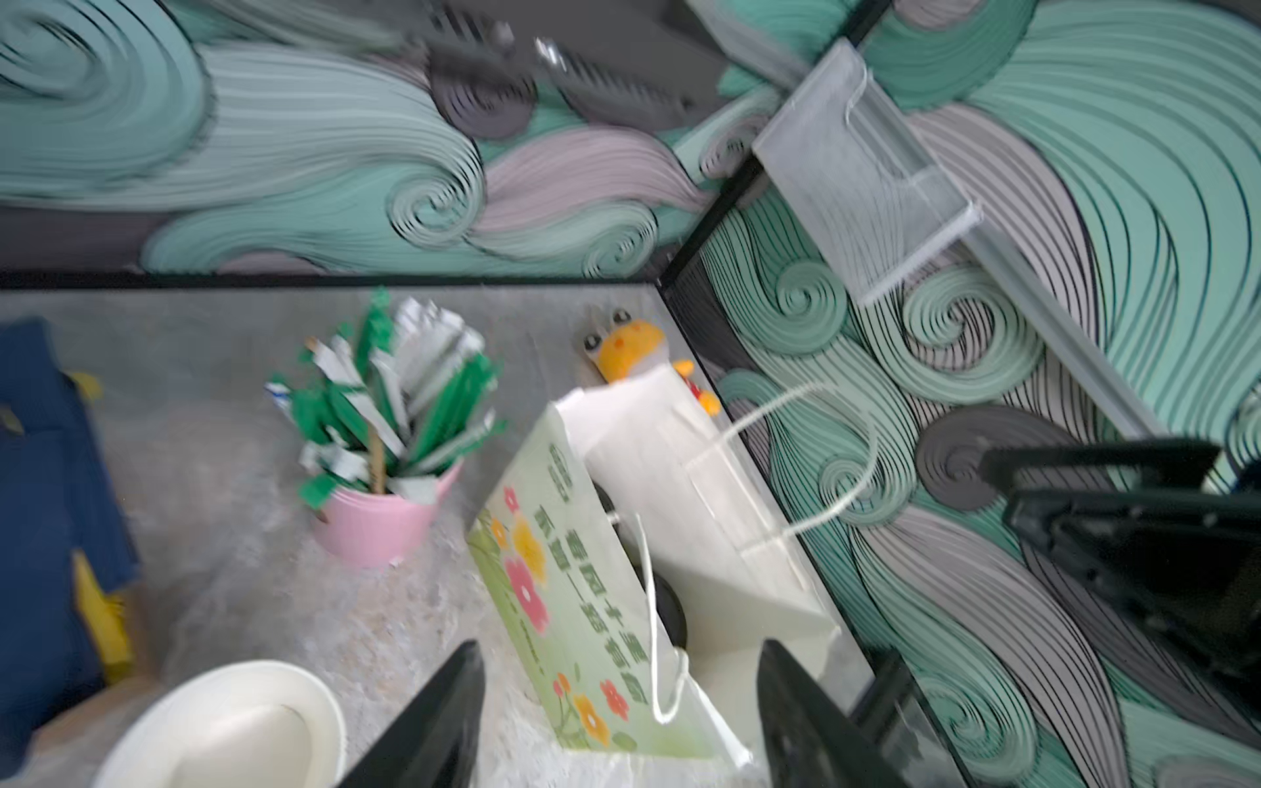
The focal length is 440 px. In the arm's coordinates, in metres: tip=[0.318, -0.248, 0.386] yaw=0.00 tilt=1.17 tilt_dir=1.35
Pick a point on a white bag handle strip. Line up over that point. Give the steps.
White bag handle strip: at (667, 715)
Where the gripper would land: (403, 738)
Gap right in the image: about 0.111 m
Gap up in the image: about 0.003 m
Image right, in the arm's axes = (cos(yaw), sin(yaw)) = (cos(0.00), sin(0.00)) = (1.000, 0.000)
Image up, in the arm's axes = (-sin(yaw), cos(yaw)) = (0.000, 1.000)
Move = gap right * image right + gap up * image up = 0.111 * (1.000, 0.000) + 0.003 * (0.000, 1.000) = (0.111, 0.003) m
Goal = tip + move = (0.318, -0.248) + (0.111, 0.003) = (0.429, -0.245) m
Length of the move = sqrt(0.111^2 + 0.003^2) = 0.111 m
Lined up already (within 0.02 m)? 0.111 >= 0.02, so no
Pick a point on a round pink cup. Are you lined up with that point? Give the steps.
Round pink cup: at (370, 529)
Where the gripper would land: (403, 738)
Gap right in the image: about -0.066 m
Gap up in the image: about 0.118 m
Image right, in the arm's axes = (cos(yaw), sin(yaw)) = (cos(0.00), sin(0.00)) = (1.000, 0.000)
Image up, in the arm's axes = (-sin(yaw), cos(yaw)) = (0.000, 1.000)
Move = gap right * image right + gap up * image up = -0.066 * (1.000, 0.000) + 0.118 * (0.000, 1.000) = (-0.066, 0.118) m
Goal = tip + move = (0.318, -0.248) + (-0.066, 0.118) = (0.252, -0.130) m
Length of the move = sqrt((-0.066)^2 + 0.118^2) = 0.135 m
Lined up (within 0.02 m)? 0.135 >= 0.02, so no
